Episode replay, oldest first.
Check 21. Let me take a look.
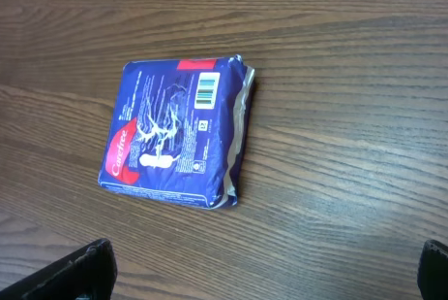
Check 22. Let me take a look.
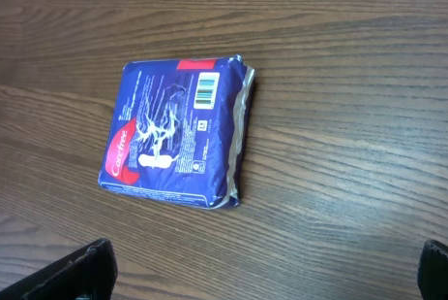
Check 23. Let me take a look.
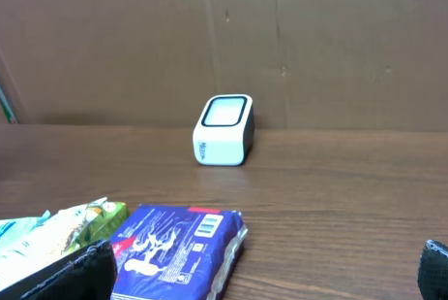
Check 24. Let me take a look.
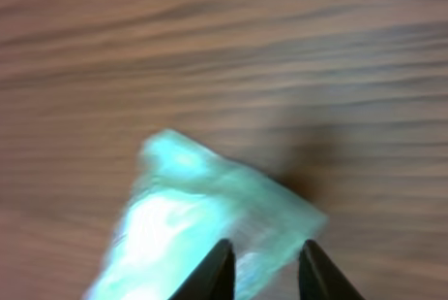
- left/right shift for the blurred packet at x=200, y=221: left: 0.033 m
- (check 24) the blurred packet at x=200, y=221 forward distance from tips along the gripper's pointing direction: 0.056 m
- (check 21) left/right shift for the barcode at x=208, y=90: left: 0.049 m
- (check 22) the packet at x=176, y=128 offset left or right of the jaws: left: 0.076 m
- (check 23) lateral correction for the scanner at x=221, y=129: left
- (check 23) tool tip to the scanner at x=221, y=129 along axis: 0.414 m
